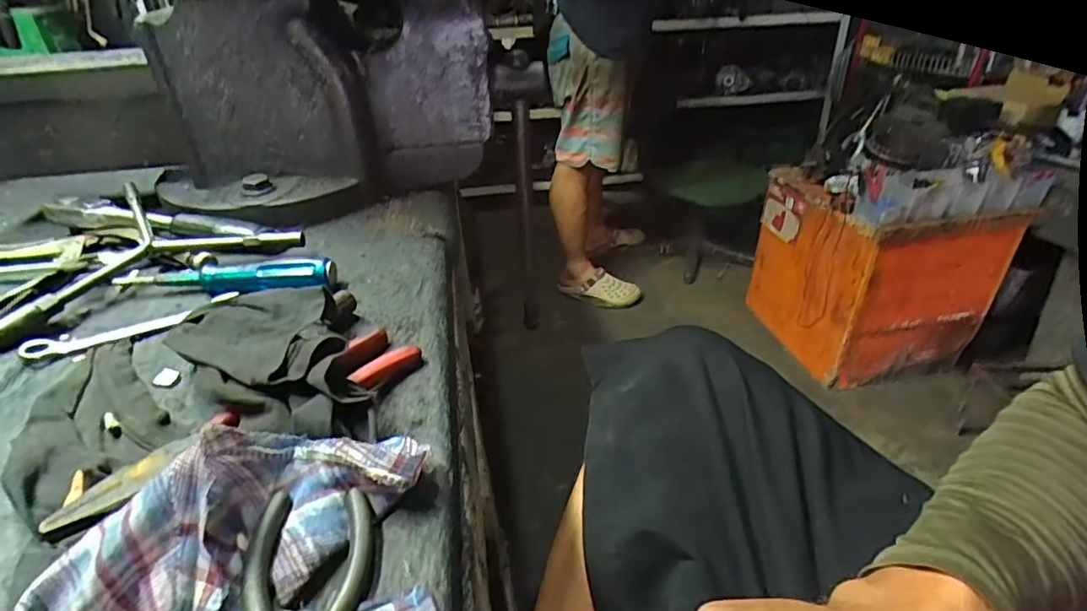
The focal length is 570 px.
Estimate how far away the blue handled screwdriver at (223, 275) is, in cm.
46.2
